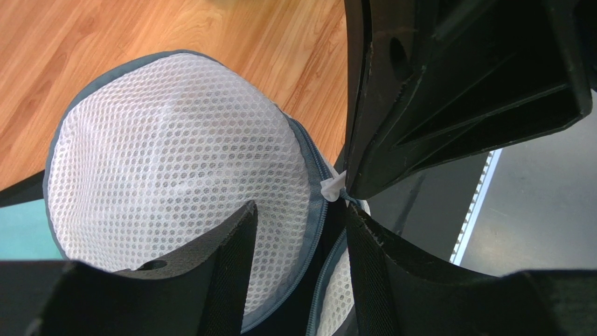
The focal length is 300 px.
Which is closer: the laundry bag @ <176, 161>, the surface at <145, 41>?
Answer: The laundry bag @ <176, 161>
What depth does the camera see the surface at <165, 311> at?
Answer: 5.3 cm
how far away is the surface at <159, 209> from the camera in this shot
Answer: 14.5 cm
